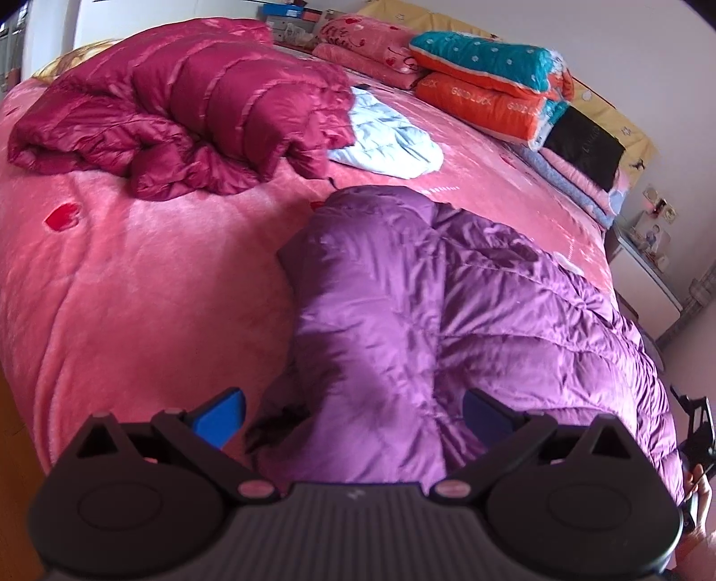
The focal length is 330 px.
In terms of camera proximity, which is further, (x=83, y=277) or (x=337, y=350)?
(x=83, y=277)

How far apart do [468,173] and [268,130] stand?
580mm

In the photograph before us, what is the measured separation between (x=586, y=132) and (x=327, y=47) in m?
1.31

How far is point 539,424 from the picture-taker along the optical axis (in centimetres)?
8.2

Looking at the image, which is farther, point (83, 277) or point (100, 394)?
point (83, 277)

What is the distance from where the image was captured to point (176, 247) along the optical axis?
238 mm

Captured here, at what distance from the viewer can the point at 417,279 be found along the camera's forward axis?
0.23 metres

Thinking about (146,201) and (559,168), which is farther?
(559,168)

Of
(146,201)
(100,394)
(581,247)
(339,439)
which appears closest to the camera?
(339,439)

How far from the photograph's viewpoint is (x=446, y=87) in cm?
111.7

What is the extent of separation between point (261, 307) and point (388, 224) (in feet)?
0.36

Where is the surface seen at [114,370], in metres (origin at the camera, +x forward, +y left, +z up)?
(0.162, 0.145, -0.034)

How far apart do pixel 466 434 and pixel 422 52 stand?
1.50 m

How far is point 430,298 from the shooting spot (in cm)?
22.9

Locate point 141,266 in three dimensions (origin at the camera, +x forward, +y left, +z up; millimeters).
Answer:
(214, 162, 37)

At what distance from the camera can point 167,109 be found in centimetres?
25.1

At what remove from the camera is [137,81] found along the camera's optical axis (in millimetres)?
216

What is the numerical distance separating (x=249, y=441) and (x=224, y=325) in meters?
0.09

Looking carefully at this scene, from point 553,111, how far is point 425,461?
1.52 meters

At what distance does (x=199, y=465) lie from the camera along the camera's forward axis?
0.217ft

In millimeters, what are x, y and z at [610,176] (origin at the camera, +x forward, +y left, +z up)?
(1001, -1080, 579)

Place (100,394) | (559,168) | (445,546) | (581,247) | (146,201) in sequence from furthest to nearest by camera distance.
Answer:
1. (559,168)
2. (581,247)
3. (146,201)
4. (100,394)
5. (445,546)

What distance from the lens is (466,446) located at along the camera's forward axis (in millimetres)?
178
